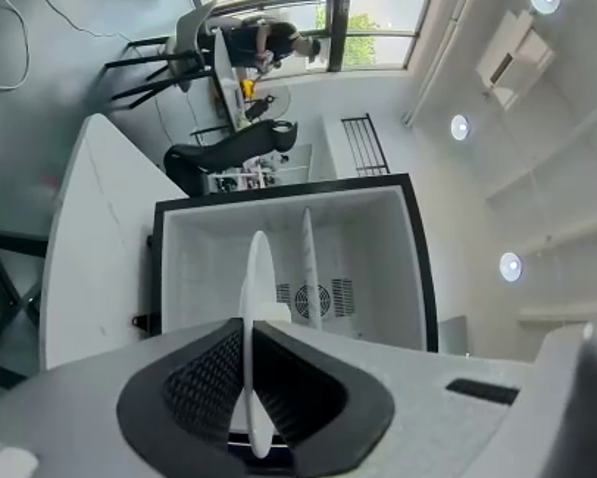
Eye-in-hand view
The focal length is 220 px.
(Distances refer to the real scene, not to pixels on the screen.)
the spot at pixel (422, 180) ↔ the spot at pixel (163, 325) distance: 542cm
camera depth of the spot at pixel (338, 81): 398cm
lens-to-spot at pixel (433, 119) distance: 488cm
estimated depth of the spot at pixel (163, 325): 31cm
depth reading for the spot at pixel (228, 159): 120cm
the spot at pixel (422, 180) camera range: 463cm
